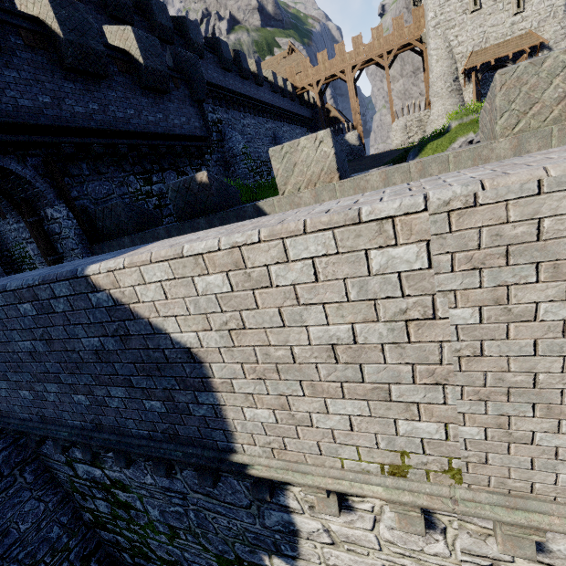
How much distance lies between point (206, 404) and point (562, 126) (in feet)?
20.5

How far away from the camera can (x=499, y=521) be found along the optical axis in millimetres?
2592

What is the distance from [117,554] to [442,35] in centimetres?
4111

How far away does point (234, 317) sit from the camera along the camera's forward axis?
8.64ft

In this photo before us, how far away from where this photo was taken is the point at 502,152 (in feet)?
15.3

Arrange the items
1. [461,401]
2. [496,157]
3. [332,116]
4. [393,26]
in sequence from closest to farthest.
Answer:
[461,401], [496,157], [393,26], [332,116]

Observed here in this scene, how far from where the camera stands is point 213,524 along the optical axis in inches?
216

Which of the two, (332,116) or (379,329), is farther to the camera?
(332,116)

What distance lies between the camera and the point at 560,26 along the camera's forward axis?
80.9 feet

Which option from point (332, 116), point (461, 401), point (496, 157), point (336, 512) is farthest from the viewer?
point (332, 116)

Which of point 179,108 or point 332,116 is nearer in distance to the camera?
point 179,108

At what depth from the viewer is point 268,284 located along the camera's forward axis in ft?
7.78

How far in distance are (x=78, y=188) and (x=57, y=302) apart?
728 centimetres

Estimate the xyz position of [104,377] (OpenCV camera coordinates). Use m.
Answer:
(-2.34, 1.24, 3.80)

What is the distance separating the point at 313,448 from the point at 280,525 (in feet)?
9.29

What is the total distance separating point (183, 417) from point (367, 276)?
2.87 m

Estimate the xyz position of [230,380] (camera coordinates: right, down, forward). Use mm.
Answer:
(-539, 997, 2979)

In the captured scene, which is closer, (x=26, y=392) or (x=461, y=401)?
(x=461, y=401)

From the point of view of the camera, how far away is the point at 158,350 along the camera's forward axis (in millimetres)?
3193

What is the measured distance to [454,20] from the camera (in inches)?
1055

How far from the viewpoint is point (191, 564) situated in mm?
6646

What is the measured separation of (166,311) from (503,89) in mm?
5889

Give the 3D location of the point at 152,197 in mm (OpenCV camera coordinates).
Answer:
(-5182, -3393, 11624)
